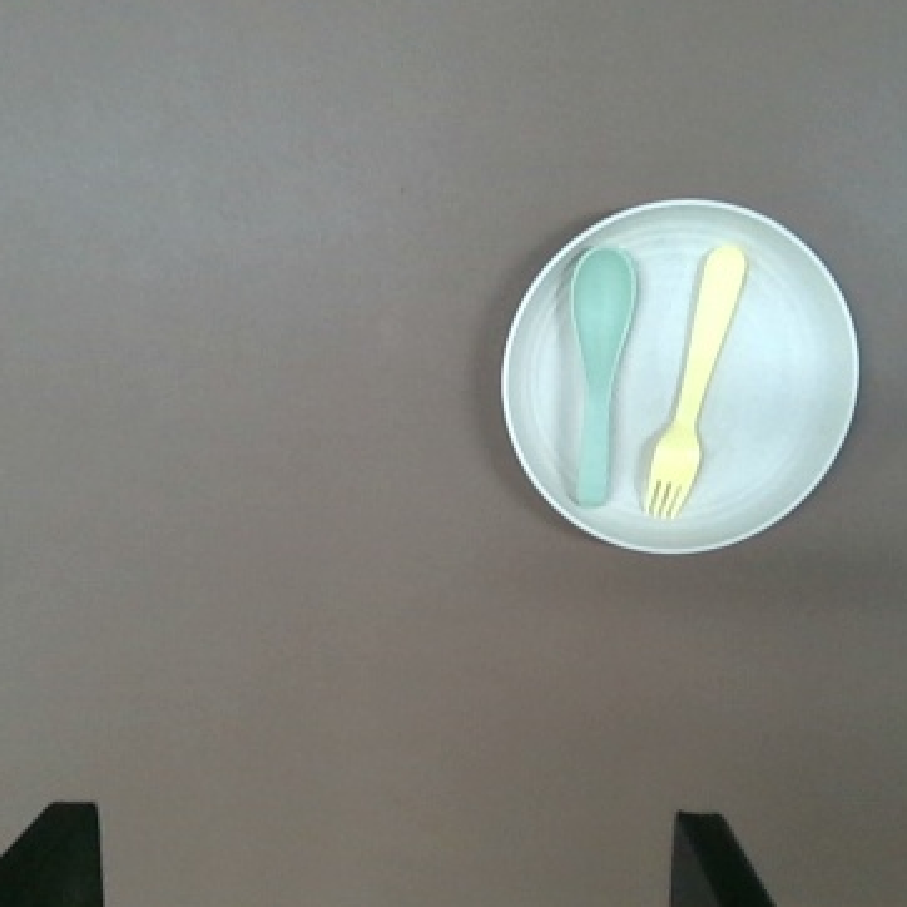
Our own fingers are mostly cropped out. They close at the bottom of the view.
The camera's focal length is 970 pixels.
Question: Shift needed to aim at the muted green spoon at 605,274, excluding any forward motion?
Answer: right: 0.097 m / up: 0.155 m

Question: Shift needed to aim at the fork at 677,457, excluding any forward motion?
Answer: right: 0.144 m / up: 0.051 m

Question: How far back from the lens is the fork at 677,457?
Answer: 0.570 m

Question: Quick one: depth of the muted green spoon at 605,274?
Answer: 0.546 m

